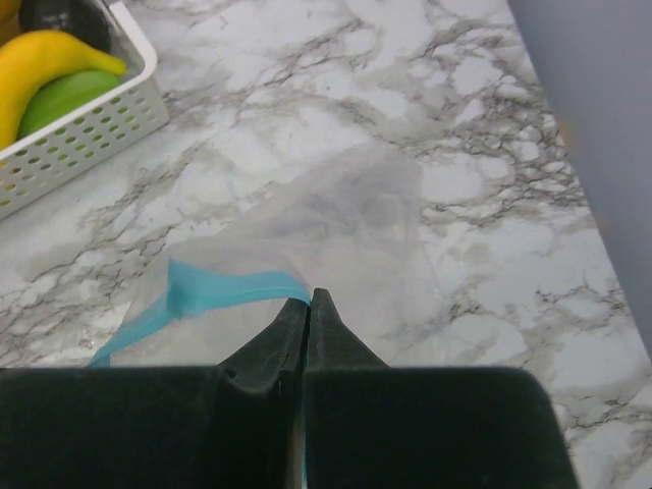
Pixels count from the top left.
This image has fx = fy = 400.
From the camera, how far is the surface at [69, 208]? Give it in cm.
34.6 centimetres
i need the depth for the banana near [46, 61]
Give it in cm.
29.3 centimetres
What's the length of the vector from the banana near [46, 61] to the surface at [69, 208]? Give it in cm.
11.8 centimetres
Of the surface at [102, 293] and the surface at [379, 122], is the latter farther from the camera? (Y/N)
Y
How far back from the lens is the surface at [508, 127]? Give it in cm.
41.4 centimetres
